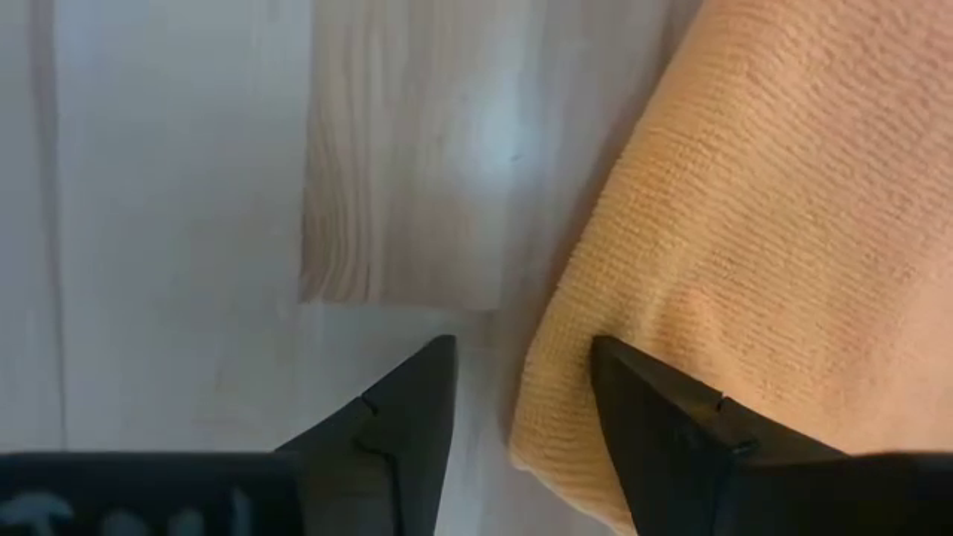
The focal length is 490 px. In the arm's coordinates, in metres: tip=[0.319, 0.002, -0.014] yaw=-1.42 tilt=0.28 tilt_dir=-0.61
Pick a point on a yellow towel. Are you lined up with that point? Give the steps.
Yellow towel: at (763, 261)
Going straight down, the gripper lands at: (524, 353)
Gap right in the image ≈ 0.052 m
Gap up in the image ≈ 0.020 m
Image right, in the arm's axes = (cos(yaw), sin(yaw)) = (cos(-1.42), sin(-1.42)) = (0.150, -0.989)
Image up, in the arm's axes = (-sin(yaw), cos(yaw)) = (0.989, 0.150)
Move = gap right × image right + gap up × image up = 0.052 × (0.150, -0.989) + 0.020 × (0.989, 0.150) = (0.028, -0.048) m
New position = tip + move = (0.319, 0.002) + (0.028, -0.048) = (0.347, -0.046) m
Length of the move = √(0.028² + (-0.048)²) = 0.056 m
Lined up (within 0.02 m)? 0.056 ≥ 0.02, so no
